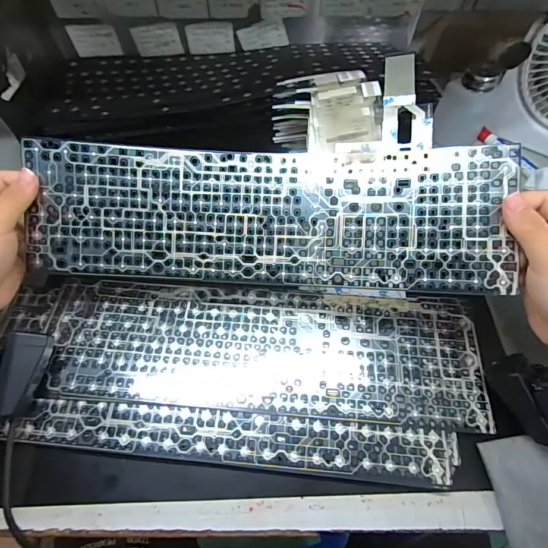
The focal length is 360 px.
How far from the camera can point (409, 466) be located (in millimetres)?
297

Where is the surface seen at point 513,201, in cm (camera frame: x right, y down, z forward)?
(18.5, -5.6, 27.4)

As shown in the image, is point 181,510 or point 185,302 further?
point 185,302

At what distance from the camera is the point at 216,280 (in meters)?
0.336

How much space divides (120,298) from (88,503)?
18.5 cm

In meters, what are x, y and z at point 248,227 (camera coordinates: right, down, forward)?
(-0.024, -0.043, 0.334)

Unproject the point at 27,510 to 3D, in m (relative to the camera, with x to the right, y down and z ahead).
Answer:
(-0.202, 0.193, 0.291)

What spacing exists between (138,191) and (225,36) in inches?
10.91

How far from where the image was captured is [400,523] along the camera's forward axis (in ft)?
0.939

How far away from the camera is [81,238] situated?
1.093ft

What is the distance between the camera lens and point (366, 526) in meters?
0.285

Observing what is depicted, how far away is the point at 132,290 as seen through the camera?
38.3cm

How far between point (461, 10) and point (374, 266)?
1.735ft

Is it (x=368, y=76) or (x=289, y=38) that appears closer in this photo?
(x=368, y=76)

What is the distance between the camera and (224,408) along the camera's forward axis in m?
0.320

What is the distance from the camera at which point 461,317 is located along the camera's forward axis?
0.361 m

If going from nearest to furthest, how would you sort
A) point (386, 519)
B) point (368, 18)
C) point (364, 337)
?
point (386, 519), point (364, 337), point (368, 18)

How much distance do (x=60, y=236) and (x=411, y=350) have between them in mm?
349

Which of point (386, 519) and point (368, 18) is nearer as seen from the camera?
point (386, 519)

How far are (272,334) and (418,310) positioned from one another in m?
0.151

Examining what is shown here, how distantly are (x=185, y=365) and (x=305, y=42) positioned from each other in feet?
1.426

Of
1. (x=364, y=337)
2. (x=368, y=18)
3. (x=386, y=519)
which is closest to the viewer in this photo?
(x=386, y=519)

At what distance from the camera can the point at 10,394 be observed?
0.298m
